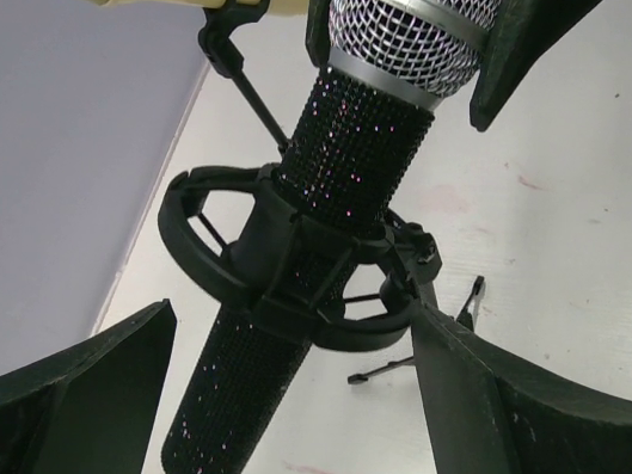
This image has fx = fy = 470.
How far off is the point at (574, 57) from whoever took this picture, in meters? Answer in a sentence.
Seen from the camera, the point at (574, 57) lies at a depth of 0.596 meters.
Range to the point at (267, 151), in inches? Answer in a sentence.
From where the picture was taken, the point at (267, 151) is about 28.1 inches away.
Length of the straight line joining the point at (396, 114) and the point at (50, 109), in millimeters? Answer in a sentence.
In the real scene, the point at (396, 114) and the point at (50, 109) are separated by 618 millimeters, point to point.
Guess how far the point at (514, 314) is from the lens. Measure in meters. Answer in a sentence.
The depth of the point at (514, 314) is 0.486 meters.
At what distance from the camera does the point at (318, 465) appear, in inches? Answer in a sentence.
The point at (318, 465) sits 19.2 inches from the camera.
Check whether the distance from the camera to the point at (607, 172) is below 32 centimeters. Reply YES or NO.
NO
